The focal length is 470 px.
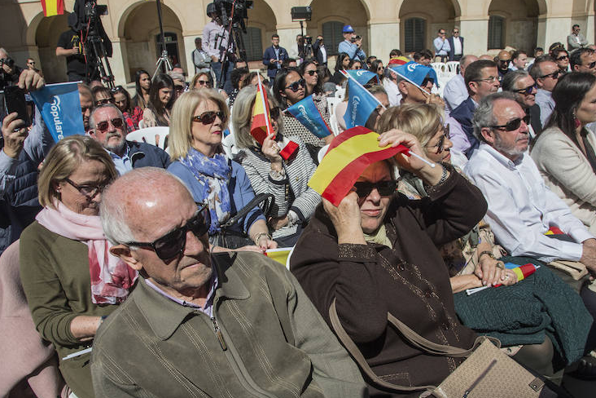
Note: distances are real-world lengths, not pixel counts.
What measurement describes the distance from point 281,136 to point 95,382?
106 inches

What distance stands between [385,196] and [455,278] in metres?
0.81

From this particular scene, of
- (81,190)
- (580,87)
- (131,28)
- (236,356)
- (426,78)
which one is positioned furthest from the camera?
(131,28)

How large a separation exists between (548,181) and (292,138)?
2.07 metres

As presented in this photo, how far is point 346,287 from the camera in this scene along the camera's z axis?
190cm

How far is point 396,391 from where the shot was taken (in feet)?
6.36

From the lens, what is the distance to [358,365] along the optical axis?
1.99 metres

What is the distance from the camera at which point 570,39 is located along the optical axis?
1739cm

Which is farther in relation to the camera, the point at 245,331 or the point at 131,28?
the point at 131,28

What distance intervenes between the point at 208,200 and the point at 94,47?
564 cm

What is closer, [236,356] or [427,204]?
[236,356]

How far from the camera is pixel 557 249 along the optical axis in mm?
2832

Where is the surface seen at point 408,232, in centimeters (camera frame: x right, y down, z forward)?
(53, 16, 221)

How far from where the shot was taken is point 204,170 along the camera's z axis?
10.3ft

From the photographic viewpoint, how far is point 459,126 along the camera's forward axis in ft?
15.4

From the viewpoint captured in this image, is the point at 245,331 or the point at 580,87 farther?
the point at 580,87

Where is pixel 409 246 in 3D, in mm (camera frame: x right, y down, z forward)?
(516, 222, 2157)

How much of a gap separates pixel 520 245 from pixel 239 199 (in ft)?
6.13

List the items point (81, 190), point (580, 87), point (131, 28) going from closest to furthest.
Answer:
point (81, 190), point (580, 87), point (131, 28)

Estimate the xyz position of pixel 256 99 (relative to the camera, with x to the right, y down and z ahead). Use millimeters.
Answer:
(-328, -775, 3708)

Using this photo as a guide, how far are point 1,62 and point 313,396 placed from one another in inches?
249

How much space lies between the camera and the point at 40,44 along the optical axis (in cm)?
2832

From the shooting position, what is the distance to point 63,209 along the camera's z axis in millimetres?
2309
